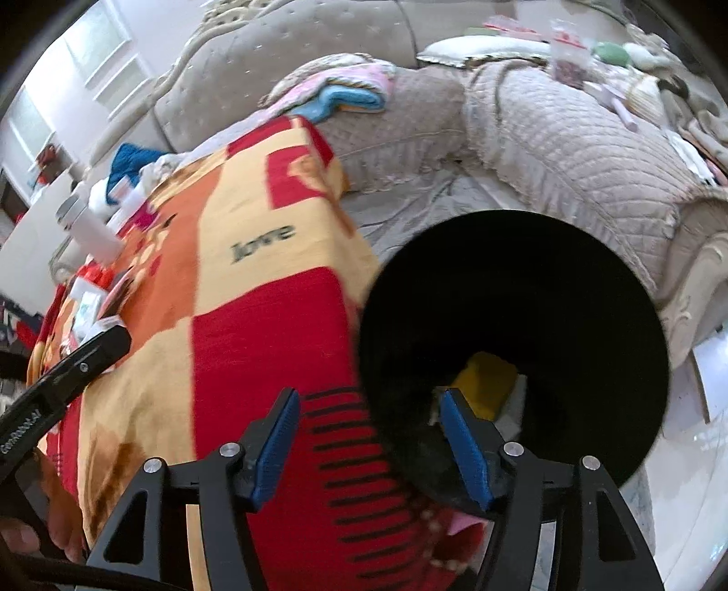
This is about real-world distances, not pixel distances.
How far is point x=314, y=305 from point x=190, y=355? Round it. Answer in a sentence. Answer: Between point x=314, y=305 and point x=190, y=355, the distance is 9cm.
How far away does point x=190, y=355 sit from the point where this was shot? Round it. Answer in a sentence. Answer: The estimated depth of point x=190, y=355 from the camera is 16cm.
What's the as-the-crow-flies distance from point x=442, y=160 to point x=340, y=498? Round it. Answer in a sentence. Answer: The Euclidean distance from point x=442, y=160 to point x=340, y=498 measures 114cm.
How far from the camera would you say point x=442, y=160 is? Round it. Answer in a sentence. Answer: The camera depth at point x=442, y=160 is 94cm.
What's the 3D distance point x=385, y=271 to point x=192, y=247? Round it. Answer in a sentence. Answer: As the crow flies, point x=385, y=271 to point x=192, y=247 is 20cm.
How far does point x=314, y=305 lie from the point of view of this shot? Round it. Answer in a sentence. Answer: The distance between the lens and point x=314, y=305 is 16cm.
